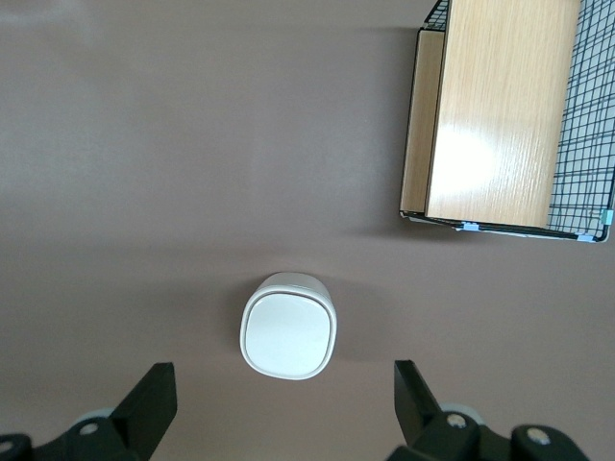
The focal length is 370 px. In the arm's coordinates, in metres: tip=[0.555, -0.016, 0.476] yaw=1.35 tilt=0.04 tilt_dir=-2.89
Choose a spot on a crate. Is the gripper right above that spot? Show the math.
Crate: at (504, 115)
Where the gripper would land: (313, 236)
Error right in the picture ≈ 0.248 m
Error up in the picture ≈ 0.164 m
Picture right, in the arm's axes = (cos(yaw), sin(yaw)) = (cos(1.35), sin(1.35)) = (0.219, 0.976)
Picture up, in the arm's axes = (-sin(yaw), cos(yaw)) = (-0.976, 0.219)
Move = error right · picture right + error up · picture up = 0.248 · (0.219, 0.976) + 0.164 · (-0.976, 0.219) = (-0.106, 0.278) m
Target = tip + move = (0.555, -0.016) + (-0.106, 0.278) = (0.449, 0.262) m
Length of the move = √((-0.106)² + 0.278²) = 0.298 m
Lined up (within 0.02 m)? 0.298 ≥ 0.02, so no
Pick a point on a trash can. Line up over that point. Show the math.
Trash can: at (288, 326)
Where the gripper would land: (313, 236)
Error right in the picture ≈ -0.033 m
Error up in the picture ≈ -0.111 m
Picture right, in the arm's axes = (cos(yaw), sin(yaw)) = (cos(1.35), sin(1.35)) = (0.219, 0.976)
Picture up, in the arm's axes = (-sin(yaw), cos(yaw)) = (-0.976, 0.219)
Move = error right · picture right + error up · picture up = -0.033 · (0.219, 0.976) + (-0.111) · (-0.976, 0.219) = (0.101, -0.057) m
Target = tip + move = (0.555, -0.016) + (0.101, -0.057) = (0.656, -0.073) m
Length of the move = √(0.101² + (-0.057)²) = 0.116 m
Lined up before the move (within 0.02 m)? 0.116 ≥ 0.02, so no
